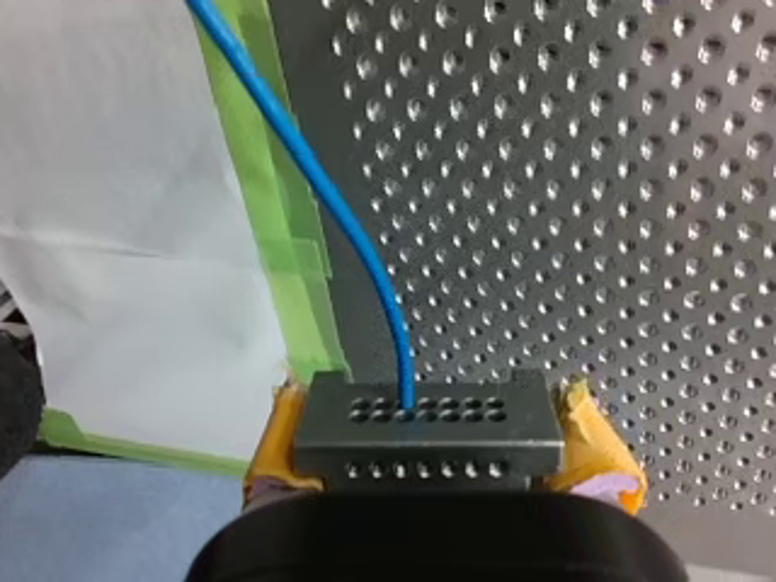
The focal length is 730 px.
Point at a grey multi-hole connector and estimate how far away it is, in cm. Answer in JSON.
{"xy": [478, 435], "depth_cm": 12.0}
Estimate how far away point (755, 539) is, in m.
0.439
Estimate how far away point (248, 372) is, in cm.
49.3
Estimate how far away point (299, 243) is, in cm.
39.9
